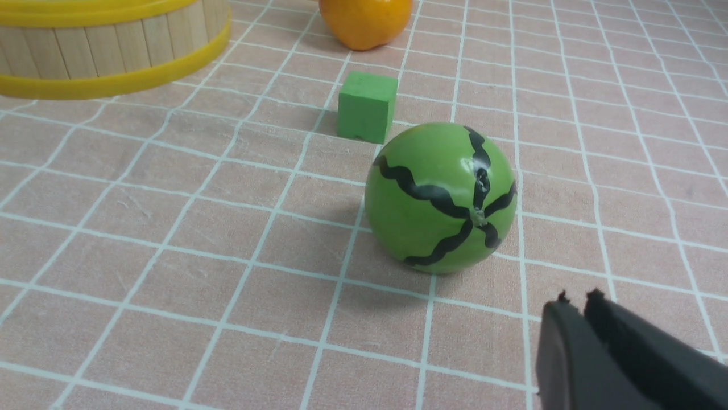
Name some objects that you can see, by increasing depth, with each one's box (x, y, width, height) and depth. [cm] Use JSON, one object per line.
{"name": "green toy watermelon", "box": [365, 122, 153, 152], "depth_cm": 22.7}
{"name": "yellow wooden basket", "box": [0, 0, 231, 100], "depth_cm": 33.6}
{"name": "green cube block", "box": [337, 71, 61, 73], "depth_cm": 34.2}

